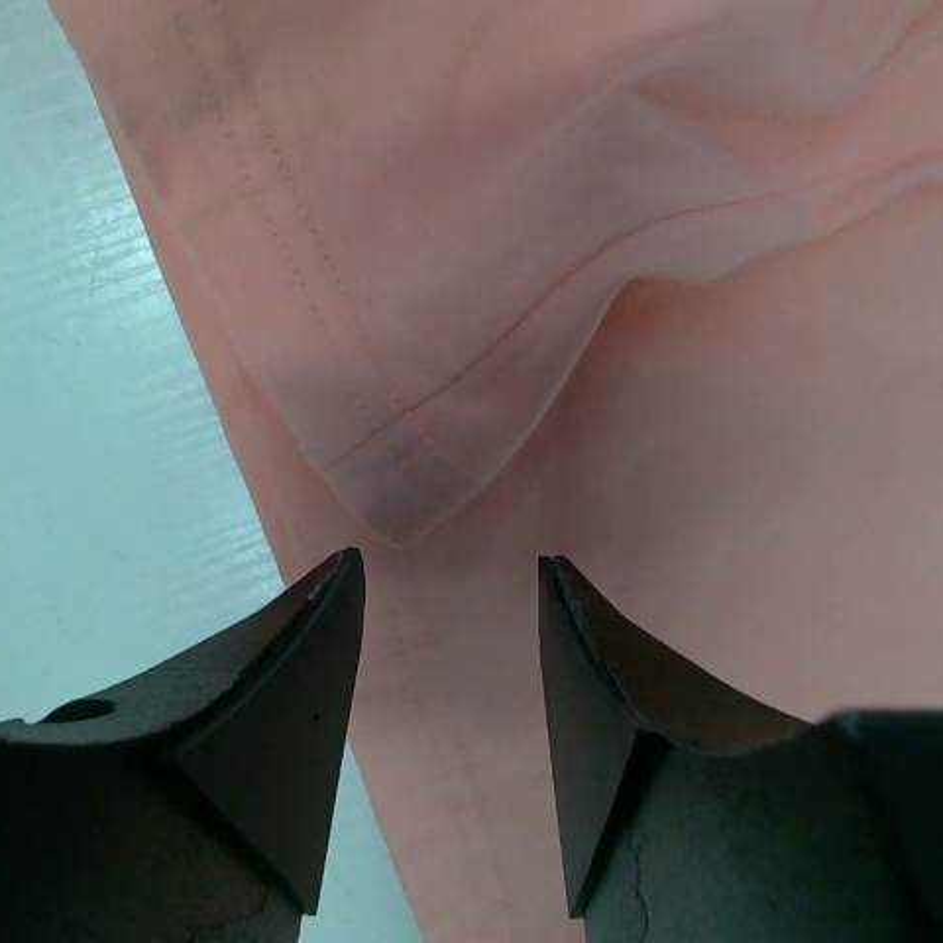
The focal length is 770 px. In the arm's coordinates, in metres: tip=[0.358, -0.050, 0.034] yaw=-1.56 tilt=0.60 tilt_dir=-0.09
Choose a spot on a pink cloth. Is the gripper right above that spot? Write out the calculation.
Pink cloth: at (710, 299)
Where the gripper would land: (446, 530)
Offset right in the picture ≈ 0.055 m
Offset up in the picture ≈ 0.049 m
Picture right, in the arm's axes = (cos(yaw), sin(yaw)) = (cos(-1.56), sin(-1.56)) = (0.011, -1.000)
Picture up, in the arm's axes = (-sin(yaw), cos(yaw)) = (1.000, 0.011)
Move = offset right × picture right + offset up × picture up = 0.055 × (0.011, -1.000) + 0.049 × (1.000, 0.011) = (0.050, -0.054) m
New position = tip + move = (0.358, -0.050) + (0.050, -0.054) = (0.408, -0.104) m
Length of the move = √(0.050² + (-0.054)²) = 0.074 m
Lined up (within 0.02 m)? 0.074 ≥ 0.02, so no
